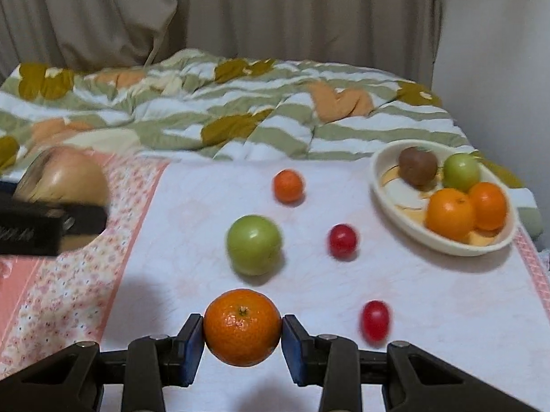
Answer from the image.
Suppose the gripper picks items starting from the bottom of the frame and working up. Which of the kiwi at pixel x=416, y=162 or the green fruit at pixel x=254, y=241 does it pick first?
The green fruit.
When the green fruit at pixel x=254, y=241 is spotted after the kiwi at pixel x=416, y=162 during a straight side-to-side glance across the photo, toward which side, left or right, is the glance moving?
Left.
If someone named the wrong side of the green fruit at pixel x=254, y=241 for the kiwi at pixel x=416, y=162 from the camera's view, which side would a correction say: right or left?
Right.
